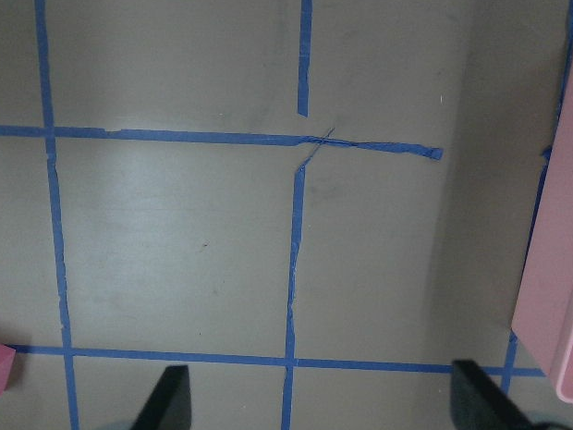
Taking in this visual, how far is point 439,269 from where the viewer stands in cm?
43.7

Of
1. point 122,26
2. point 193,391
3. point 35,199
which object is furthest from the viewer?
point 193,391

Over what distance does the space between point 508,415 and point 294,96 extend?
337mm

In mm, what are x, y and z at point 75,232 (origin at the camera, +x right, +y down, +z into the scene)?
(-214, 18, 434)

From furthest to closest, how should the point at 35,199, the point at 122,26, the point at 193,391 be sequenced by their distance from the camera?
1. the point at 193,391
2. the point at 35,199
3. the point at 122,26

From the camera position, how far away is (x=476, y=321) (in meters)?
0.449

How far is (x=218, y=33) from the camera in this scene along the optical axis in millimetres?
390

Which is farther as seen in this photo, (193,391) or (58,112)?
(193,391)

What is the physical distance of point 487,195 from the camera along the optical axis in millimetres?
419

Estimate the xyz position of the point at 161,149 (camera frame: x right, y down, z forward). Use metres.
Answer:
(-0.121, -0.063, 0.414)

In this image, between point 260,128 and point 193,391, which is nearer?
point 260,128

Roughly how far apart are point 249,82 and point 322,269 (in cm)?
19.6

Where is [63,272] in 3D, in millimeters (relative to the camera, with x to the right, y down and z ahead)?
(-232, 60, 444)

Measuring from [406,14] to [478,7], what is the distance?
0.064 meters

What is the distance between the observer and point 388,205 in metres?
0.423

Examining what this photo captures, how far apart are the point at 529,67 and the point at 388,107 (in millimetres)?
131

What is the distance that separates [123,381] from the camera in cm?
47.1

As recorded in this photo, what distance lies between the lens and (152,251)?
438mm

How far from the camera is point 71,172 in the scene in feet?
1.381

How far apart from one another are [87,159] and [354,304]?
0.999 feet

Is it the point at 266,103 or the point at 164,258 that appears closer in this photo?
the point at 266,103

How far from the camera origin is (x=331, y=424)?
1.571 ft

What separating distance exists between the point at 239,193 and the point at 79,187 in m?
0.160
